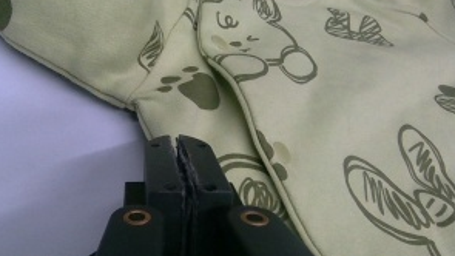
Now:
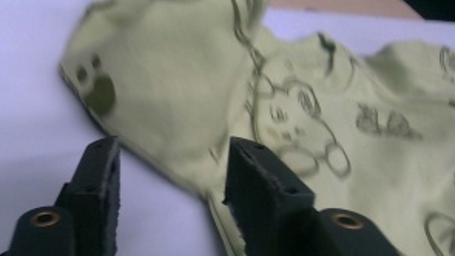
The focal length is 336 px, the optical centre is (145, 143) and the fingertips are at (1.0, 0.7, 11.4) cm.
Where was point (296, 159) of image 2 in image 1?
[245, 65]
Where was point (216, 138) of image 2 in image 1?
[143, 43]
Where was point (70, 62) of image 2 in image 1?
out of view
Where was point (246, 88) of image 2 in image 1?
out of view
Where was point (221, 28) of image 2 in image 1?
out of view
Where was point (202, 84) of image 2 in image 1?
out of view
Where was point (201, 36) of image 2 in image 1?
out of view
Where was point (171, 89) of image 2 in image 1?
out of view
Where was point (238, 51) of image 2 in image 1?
out of view
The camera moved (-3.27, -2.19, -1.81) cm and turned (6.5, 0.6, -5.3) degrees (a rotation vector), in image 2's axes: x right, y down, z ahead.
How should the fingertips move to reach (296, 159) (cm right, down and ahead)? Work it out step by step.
Same point in image 1: (245, 65)
Lens distortion: small
Without the rotation = (245, 65) rotated by (-6.5, -0.6, 5.3) degrees = (244, 114)
Disparity in x = 244 − 296 = -52 px
Pixels from centre = 244 − 145 = 99 px
Depth = (focal length × move right − pixels from centre × move ahead) ÷ disparity = (336 × (-3.27) − 99 × (-1.81)) ÷ (-52) = (-1098.72 − (-179.19)) ÷ (-52) = -919.53 ÷ (-52) = 17.7 cm
Right of the camera = (x − centre x) × depth ÷ focal length = (296 − 145) × 17.7 ÷ 336 = 8.0 cm
Down from the camera = (y − centre y) × depth ÷ focal length = (159 − 143) × 17.7 ÷ 336 = 0.8 cm
From the fingertips = (right, down, depth) − fingertips = (8.0, 0.8, 17.7) − (1.0, 0.7, 11.4) = (7.0, 0.1, 6.3) cm
Between the fingers? no
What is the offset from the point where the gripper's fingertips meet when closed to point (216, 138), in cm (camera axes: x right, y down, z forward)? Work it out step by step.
Same point in image 1: (143, 43)
Lens distortion: small
Without the rotation = (143, 43) rotated by (-6.5, -0.6, 5.3) degrees = (147, 83)
Disparity in x = 147 − 216 = -69 px
Pixels from centre = 147 − 145 = 2 px
Depth = (focal length × move right − pixels from centre × move ahead) ÷ disparity = (336 × (-3.27) − 2 × (-1.81)) ÷ (-69) = (-1098.72 − (-3.62)) ÷ (-69) = -1095.1 ÷ (-69) = 15.9 cm
Right of the camera = (x − centre x) × depth ÷ focal length = (216 − 145) × 15.9 ÷ 336 = 3.4 cm
Down from the camera = (y − centre y) × depth ÷ focal length = (138 − 143) × 15.9 ÷ 336 = -0.2 cm
From the fingertips = (right, down, depth) − fingertips = (3.4, -0.2, 15.9) − (1.0, 0.7, 11.4) = (2.4, -0.9, 4.5) cm
Between the fingers? no
